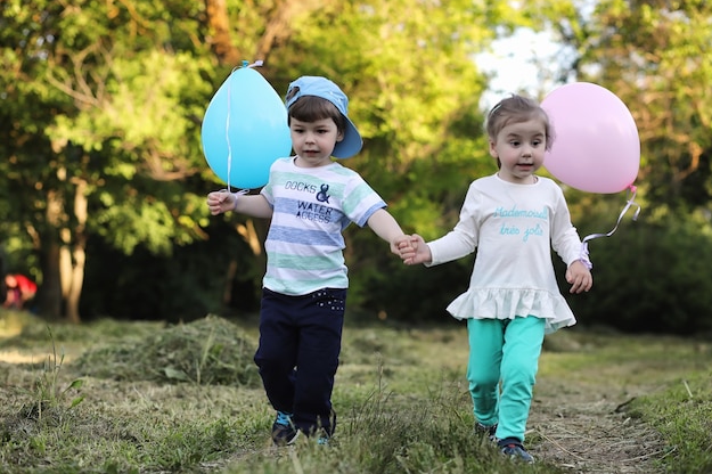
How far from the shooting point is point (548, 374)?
9242mm

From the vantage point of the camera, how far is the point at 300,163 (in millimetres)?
4086

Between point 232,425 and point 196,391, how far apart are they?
1517mm

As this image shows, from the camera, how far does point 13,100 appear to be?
15174mm

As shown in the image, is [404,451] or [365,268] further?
[365,268]

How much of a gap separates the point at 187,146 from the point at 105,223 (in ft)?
20.7

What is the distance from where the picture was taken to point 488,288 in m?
3.93

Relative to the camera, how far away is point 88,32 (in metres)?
14.5

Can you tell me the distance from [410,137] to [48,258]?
9.11m

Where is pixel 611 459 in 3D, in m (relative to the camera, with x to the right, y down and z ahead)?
(1.14, 0.99, 3.98)

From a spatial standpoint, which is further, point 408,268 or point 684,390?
point 408,268

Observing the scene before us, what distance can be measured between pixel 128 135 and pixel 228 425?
933cm

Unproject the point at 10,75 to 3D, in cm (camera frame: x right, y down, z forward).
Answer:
(-564, -263, 1460)

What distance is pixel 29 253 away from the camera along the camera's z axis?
24053 millimetres

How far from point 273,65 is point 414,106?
2156 mm

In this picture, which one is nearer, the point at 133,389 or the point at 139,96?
the point at 133,389

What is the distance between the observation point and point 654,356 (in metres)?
12.3

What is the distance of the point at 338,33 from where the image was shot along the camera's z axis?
13608 mm

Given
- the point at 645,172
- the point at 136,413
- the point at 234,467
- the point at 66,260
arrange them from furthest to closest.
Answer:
the point at 66,260
the point at 645,172
the point at 136,413
the point at 234,467

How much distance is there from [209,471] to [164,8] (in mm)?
12272

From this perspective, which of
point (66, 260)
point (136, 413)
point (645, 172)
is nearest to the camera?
point (136, 413)

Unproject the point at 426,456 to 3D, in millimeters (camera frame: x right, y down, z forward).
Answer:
(260, 806, 3287)

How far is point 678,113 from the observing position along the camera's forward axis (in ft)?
45.8
